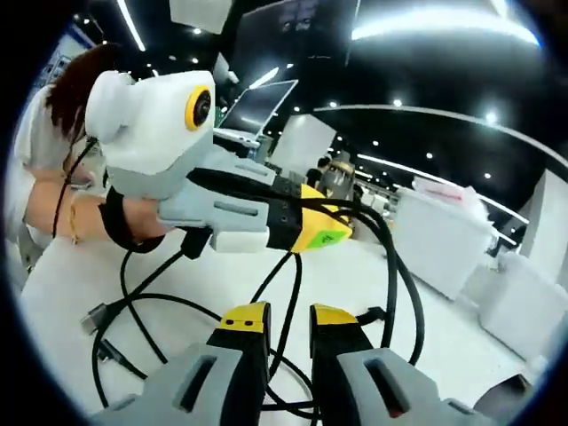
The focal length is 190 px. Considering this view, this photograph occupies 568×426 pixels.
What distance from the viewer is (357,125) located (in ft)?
13.696

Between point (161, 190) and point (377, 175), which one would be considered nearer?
point (161, 190)

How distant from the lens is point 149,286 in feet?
0.426

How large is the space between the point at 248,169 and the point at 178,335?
0.145 metres

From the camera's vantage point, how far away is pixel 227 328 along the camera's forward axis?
0.218 feet

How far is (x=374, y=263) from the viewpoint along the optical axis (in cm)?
52.6

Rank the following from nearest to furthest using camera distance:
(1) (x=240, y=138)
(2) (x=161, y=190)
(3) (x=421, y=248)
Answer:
(2) (x=161, y=190), (1) (x=240, y=138), (3) (x=421, y=248)

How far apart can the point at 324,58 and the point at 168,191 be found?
1.972 ft

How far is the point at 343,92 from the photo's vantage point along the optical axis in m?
3.099

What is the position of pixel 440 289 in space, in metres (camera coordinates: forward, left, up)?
(0.439, -0.483, -0.251)

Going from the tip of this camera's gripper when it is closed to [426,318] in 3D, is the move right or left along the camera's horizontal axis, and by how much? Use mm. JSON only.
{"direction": "right", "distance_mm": 262}

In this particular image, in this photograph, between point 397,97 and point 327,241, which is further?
point 397,97

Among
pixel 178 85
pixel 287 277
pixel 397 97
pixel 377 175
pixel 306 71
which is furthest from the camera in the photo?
pixel 377 175

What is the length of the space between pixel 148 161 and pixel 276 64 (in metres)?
0.750

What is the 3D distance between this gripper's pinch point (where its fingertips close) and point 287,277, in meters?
0.148

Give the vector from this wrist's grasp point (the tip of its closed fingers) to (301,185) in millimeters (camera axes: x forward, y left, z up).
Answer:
(22, 5, 78)

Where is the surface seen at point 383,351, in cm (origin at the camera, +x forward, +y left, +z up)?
(5.1, -3.4, -5.3)

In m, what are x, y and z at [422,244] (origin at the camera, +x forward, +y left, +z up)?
(0.527, -0.441, -0.106)

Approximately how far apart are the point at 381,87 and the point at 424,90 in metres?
0.800

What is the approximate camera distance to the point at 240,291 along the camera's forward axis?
195mm

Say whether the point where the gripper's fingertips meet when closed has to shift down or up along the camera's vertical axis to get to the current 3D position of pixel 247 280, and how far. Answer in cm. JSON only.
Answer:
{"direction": "down", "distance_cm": 2.9}

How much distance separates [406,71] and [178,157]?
298.5 centimetres

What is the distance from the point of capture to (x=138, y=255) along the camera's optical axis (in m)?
0.156

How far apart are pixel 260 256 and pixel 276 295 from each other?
9.3 cm

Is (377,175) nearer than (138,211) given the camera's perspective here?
No

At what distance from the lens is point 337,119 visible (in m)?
4.343

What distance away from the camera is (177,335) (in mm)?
103
